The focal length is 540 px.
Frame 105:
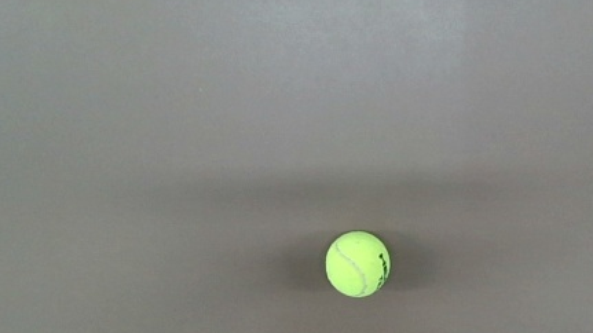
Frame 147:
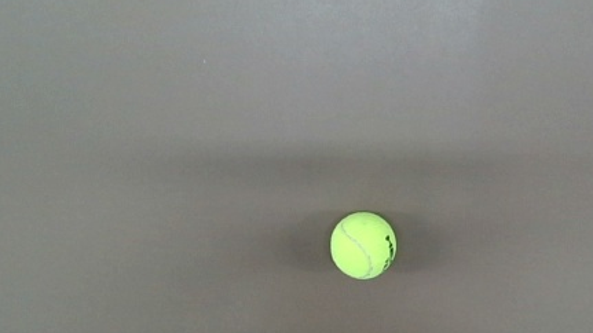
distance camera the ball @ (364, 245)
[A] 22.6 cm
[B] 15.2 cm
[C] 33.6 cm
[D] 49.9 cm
D
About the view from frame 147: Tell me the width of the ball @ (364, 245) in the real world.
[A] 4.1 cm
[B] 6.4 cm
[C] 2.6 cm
B
